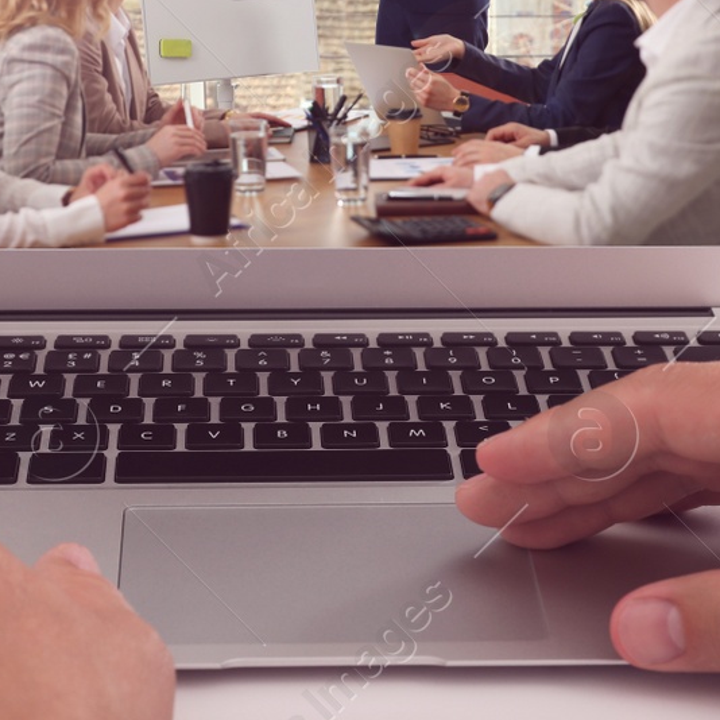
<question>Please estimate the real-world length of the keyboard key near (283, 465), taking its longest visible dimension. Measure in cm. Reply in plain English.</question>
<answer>Measured end to end, the keyboard key near (283, 465) is approximately 9 centimeters.</answer>
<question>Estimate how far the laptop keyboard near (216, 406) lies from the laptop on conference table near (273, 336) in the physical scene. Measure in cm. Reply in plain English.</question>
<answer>The laptop on conference table near (273, 336) and the laptop keyboard near (216, 406) are 5 centimeters apart.</answer>
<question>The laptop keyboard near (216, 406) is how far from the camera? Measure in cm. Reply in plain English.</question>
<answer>The laptop keyboard near (216, 406) lies at roughly 55 centimeters from the camera.</answer>
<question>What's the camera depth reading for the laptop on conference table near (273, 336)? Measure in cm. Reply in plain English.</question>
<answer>In camera coordinates, the laptop on conference table near (273, 336) has a depth of 59 centimeters.</answer>
